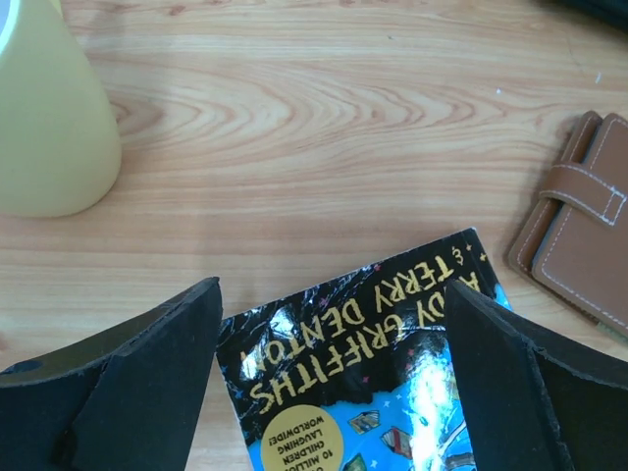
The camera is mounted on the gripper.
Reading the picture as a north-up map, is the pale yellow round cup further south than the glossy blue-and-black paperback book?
no
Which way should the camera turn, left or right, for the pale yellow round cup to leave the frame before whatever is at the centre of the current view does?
right
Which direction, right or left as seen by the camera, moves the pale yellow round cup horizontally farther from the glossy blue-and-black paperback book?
left
